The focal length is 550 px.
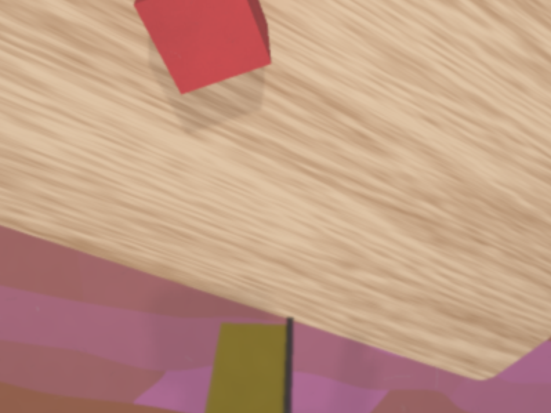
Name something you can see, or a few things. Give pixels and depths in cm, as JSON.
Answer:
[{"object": "block", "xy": [205, 15], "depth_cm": 18.8}]

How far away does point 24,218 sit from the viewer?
29.1 cm

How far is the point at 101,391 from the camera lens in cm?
40.2

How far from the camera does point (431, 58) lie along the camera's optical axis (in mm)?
242

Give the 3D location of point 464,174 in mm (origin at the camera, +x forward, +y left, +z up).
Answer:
(286, -99, 17)

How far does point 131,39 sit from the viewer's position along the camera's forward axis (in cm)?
23.0

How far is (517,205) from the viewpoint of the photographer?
302mm

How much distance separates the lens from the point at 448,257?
12.87 inches

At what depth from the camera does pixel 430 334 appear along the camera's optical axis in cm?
37.7

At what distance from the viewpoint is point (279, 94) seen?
0.25 meters
